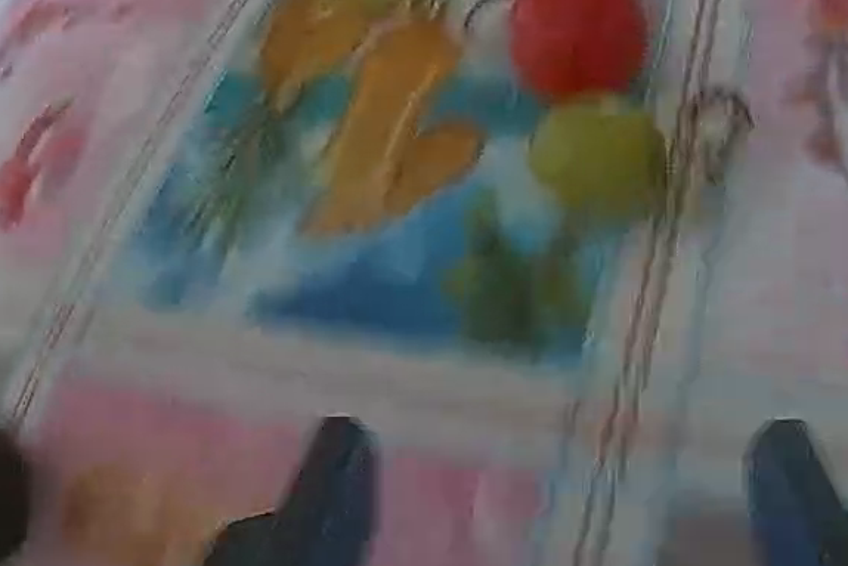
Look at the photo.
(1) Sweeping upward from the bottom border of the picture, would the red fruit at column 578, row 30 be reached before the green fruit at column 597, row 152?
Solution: No
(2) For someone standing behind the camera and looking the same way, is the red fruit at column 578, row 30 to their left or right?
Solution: Right
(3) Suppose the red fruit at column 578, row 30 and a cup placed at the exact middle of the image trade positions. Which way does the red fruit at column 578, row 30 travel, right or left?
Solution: Left
